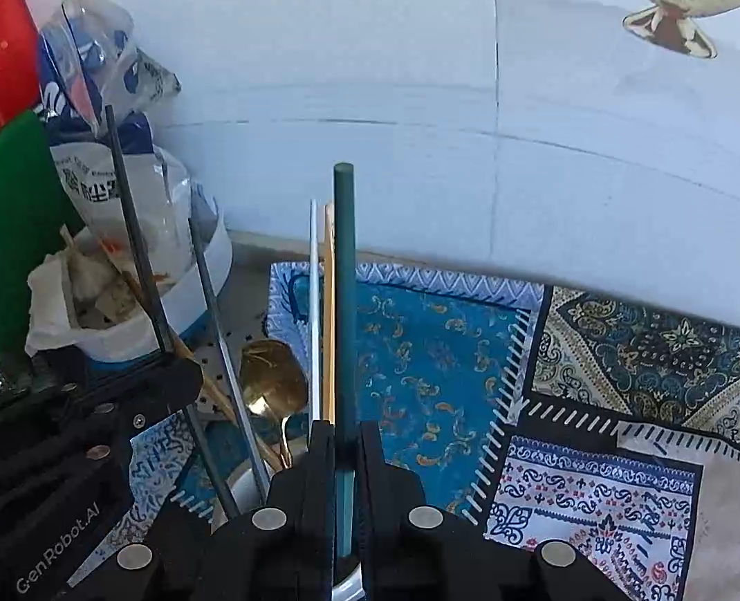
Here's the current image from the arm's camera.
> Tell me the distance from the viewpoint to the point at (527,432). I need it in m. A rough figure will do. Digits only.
0.30
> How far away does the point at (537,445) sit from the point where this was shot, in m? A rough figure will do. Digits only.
0.29
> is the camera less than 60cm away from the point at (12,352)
Yes
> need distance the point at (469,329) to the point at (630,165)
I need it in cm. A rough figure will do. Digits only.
19
